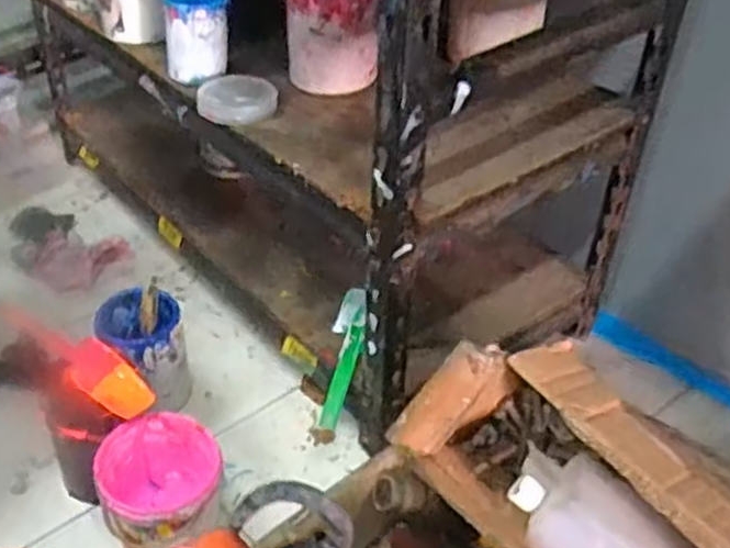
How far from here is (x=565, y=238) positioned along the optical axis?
111.2 cm

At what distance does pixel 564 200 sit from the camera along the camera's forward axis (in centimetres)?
110.1

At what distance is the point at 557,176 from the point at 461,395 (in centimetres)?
27.6

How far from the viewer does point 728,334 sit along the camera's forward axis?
1.02 meters

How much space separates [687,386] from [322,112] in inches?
21.00

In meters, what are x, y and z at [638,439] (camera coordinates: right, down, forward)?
(0.214, 0.134, 0.710)

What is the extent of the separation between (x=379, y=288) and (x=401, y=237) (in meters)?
0.08

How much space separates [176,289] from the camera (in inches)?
44.94

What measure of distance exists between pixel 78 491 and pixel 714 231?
760 mm

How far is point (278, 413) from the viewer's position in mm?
994

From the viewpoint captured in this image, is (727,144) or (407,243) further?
(727,144)

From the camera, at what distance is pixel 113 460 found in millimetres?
805

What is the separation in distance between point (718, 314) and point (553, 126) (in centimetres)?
31.1

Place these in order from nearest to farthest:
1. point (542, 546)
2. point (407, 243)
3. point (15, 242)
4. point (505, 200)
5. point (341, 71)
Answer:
point (542, 546) < point (407, 243) < point (505, 200) < point (341, 71) < point (15, 242)

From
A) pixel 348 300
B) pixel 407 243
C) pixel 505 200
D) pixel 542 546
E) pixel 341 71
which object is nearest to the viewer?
pixel 542 546

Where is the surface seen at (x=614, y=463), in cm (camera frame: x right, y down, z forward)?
(18.4, 14.5, 66.7)

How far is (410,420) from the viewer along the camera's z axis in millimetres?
717

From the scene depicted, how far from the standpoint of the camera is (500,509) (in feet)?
2.38

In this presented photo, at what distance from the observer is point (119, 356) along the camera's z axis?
84.2 cm

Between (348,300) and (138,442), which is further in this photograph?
(348,300)

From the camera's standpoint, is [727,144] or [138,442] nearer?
[138,442]

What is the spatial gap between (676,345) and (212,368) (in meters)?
0.55

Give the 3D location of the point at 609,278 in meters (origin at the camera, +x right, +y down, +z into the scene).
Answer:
(0.295, 0.008, 1.101)
